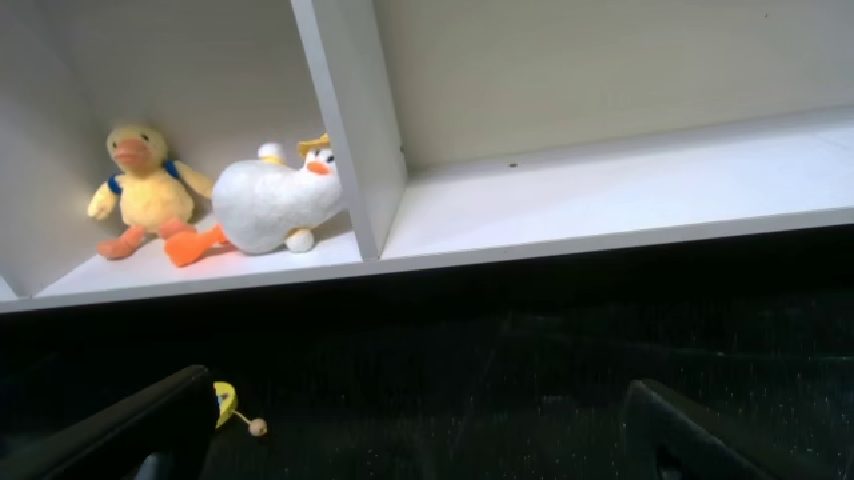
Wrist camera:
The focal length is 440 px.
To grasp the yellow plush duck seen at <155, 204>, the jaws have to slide left.
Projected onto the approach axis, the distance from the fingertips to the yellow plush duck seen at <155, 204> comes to 0.31 metres.
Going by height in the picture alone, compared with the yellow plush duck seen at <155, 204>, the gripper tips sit lower.
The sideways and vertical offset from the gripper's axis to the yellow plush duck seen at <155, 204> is 0.27 metres left and 0.09 metres down.
